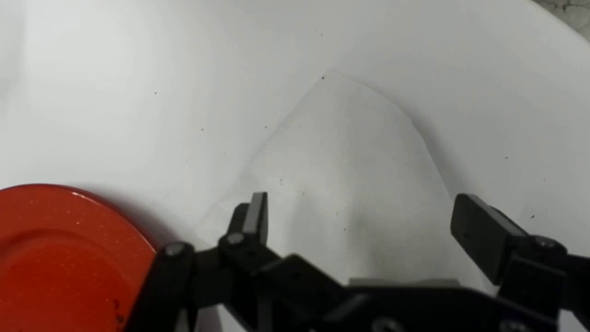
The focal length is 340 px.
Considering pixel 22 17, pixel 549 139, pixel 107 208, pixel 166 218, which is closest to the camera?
pixel 549 139

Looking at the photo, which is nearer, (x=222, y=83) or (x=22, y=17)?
(x=222, y=83)

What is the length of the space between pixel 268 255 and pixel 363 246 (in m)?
0.144

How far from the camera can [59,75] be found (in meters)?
0.286

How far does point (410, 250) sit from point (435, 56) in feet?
0.428

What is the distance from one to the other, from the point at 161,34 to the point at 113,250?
168 mm

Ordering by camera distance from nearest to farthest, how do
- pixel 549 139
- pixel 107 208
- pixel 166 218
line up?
pixel 549 139 < pixel 107 208 < pixel 166 218

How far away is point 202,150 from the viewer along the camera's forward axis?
260 mm

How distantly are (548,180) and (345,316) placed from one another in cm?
20.2

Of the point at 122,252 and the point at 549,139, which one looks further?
the point at 122,252

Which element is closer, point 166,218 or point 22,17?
point 166,218

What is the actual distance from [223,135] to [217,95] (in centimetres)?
3.1

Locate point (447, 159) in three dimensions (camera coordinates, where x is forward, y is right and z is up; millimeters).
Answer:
(223, 100, 5)

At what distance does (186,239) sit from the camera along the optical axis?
0.871 ft

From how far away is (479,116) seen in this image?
0.715ft

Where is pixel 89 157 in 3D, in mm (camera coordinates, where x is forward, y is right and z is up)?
(282, -171, 7)

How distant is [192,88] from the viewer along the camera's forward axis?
26.0 cm

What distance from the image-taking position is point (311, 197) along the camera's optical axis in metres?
0.240

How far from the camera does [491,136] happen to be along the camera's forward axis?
217 millimetres

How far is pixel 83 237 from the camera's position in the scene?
257 millimetres

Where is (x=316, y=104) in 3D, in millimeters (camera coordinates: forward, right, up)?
(237, 15, 44)

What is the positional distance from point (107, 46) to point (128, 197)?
0.124 meters

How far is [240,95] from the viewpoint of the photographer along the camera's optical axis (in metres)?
0.252
